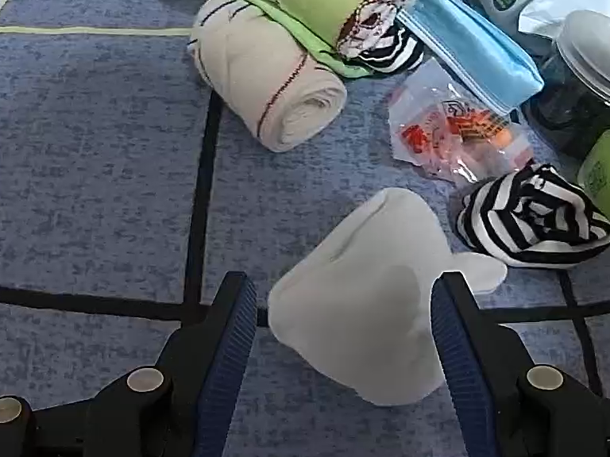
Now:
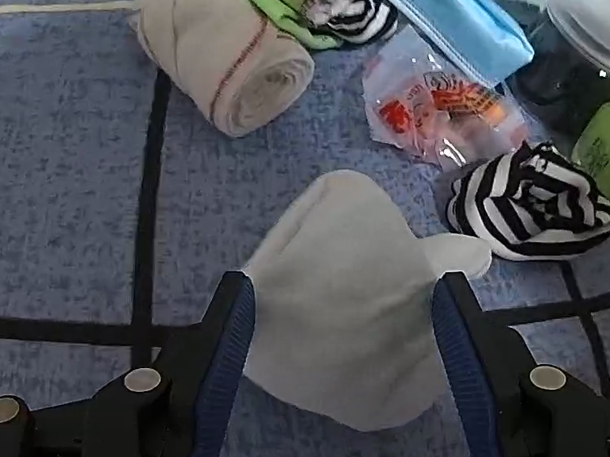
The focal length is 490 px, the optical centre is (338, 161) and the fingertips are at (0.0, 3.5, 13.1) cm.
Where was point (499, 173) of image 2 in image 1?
[502, 190]
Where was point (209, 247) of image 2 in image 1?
[252, 243]
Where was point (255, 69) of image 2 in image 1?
[296, 95]
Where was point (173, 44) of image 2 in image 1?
[226, 71]
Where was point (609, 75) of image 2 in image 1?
out of view
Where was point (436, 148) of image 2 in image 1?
[450, 167]
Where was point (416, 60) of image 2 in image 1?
[437, 89]
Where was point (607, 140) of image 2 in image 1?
[606, 163]
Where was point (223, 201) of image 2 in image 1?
[265, 205]
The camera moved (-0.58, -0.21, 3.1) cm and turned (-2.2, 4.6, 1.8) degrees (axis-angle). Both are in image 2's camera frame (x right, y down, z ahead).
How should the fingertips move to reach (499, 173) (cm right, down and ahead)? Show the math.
In image 1: (502, 190)
Lens distortion: small
Corrected for the turn = (502, 190) rotated by (2.2, -4.6, -1.8) degrees = (460, 166)
Parallax in x = 460 - 499 = -39 px
Pixels from centre = 460 - 338 = 122 px
Depth = (focal length * move right - pixels from centre * move ahead) / parallax = (490 * (-0.58) - 122 * 3.1) / (-39) = (-284.2 - 378.2) / (-39) = -662.4 / (-39) = 17.0 cm
Right of the camera: about 5.8 cm
Down from the camera: about 0.4 cm
From the fingertips = (right, down, depth) - fingertips = (5.8, 0.4, 17.0) - (0.0, 3.5, 13.1) = (5.8, -3.1, 3.9) cm
Would the fingertips close on that exact spot? no
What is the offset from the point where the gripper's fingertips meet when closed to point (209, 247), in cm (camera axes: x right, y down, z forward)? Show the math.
In image 1: (252, 243)
Lens distortion: small
Corrected for the turn = (252, 243) rotated by (2.2, -4.6, -1.8) degrees = (214, 228)
Parallax in y = 228 - 247 = -19 px
Pixels from centre = 228 - 161 = 67 px
Depth = (focal length * move down - pixels from centre * move ahead) / parallax = (490 * (-0.21) - 67 * 3.1) / (-19) = (-102.9 - 207.7) / (-19) = -310.6 / (-19) = 16.3 cm
Right of the camera: about -4.5 cm
Down from the camera: about 3.0 cm
From the fingertips = (right, down, depth) - fingertips = (-4.5, 3.0, 16.3) - (0.0, 3.5, 13.1) = (-4.5, -0.5, 3.2) cm
Would the fingertips close on that exact spot? no
